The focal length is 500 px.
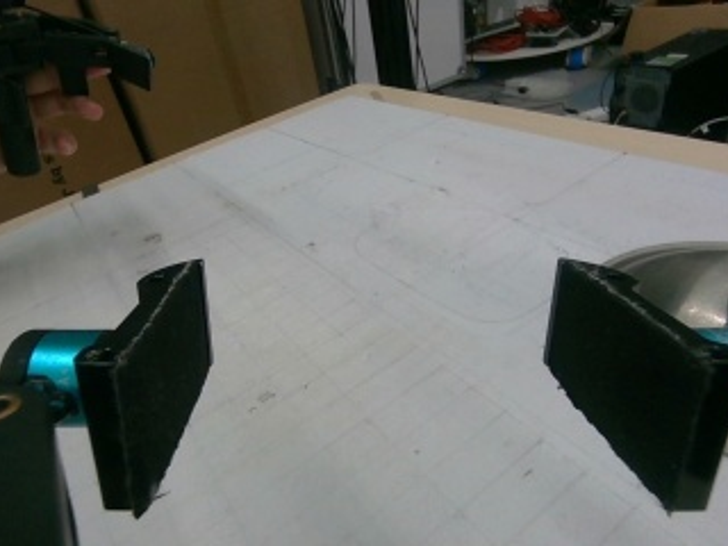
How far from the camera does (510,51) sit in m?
2.984

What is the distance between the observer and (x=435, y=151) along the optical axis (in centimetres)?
47.2

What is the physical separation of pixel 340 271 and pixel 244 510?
0.170m

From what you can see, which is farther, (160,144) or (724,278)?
(160,144)

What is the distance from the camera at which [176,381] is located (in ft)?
0.264

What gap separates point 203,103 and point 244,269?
1812 millimetres

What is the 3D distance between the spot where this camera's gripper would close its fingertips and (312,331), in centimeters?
17.9

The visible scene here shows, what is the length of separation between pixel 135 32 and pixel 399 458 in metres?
1.933

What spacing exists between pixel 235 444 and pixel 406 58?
1.554 m

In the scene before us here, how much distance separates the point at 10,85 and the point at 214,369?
23.9cm

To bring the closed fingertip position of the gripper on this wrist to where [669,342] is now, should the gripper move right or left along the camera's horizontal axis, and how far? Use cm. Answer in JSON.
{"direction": "right", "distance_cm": 4.2}

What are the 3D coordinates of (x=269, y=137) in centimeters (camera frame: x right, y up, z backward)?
(-11.6, 16.5, -59.4)

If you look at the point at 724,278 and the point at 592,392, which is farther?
the point at 724,278

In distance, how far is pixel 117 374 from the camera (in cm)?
6.1

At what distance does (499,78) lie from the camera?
9.924 ft

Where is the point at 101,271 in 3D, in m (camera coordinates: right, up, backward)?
(-0.217, 0.001, -0.391)

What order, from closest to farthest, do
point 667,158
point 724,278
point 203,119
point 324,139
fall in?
1. point 724,278
2. point 667,158
3. point 324,139
4. point 203,119

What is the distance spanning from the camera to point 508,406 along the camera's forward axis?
8.78 inches

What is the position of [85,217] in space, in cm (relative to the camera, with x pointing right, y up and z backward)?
(-29.0, 5.8, -49.1)

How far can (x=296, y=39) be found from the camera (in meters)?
2.127

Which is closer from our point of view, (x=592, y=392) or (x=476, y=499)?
(x=592, y=392)

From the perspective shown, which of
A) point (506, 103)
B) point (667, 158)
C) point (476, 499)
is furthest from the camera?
point (506, 103)

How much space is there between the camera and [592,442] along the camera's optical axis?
0.203 metres

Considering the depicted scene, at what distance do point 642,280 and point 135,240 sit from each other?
0.386m

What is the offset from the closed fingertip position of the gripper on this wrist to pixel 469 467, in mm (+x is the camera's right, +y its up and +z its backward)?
(42, -70, -88)

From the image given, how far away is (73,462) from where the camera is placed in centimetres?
23.3

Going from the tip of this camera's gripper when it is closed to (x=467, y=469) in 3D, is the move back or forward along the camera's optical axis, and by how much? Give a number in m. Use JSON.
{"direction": "forward", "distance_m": 0.088}
